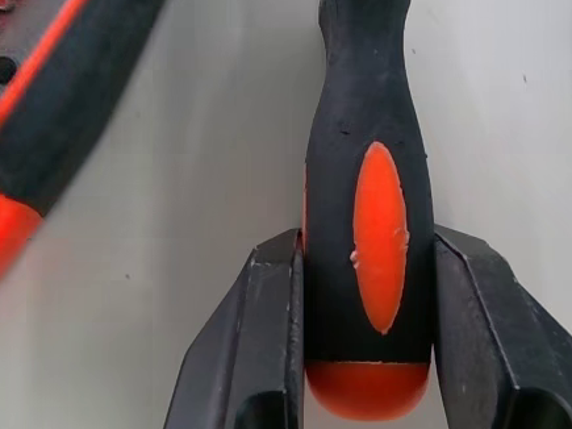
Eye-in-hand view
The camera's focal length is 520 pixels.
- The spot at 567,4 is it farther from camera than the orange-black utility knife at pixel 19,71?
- yes
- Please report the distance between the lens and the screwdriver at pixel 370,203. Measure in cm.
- 8.1 cm
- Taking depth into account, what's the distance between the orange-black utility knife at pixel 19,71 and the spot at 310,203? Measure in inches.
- 2.1 in
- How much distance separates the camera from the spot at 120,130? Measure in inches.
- 4.2 in
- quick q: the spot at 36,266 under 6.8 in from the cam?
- yes
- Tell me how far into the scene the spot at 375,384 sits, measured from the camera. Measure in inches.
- 3.1 in
